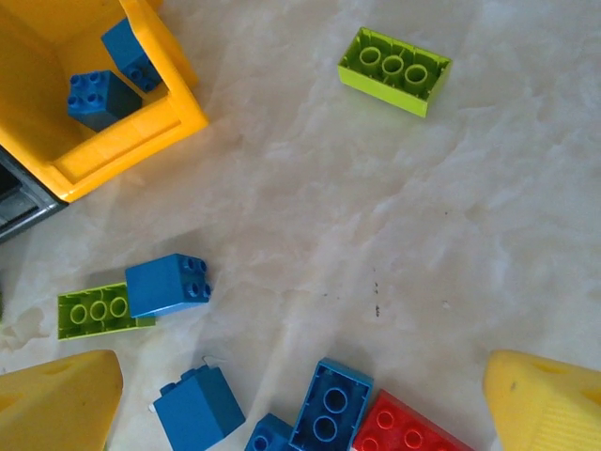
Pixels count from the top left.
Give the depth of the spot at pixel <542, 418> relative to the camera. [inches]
2.9 in
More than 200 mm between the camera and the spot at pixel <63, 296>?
yes
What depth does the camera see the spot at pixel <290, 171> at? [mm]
257 mm
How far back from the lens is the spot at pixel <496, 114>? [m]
0.231 m
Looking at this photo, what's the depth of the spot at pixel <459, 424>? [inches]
8.0 in
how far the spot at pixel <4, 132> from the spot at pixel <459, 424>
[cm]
32.2 cm
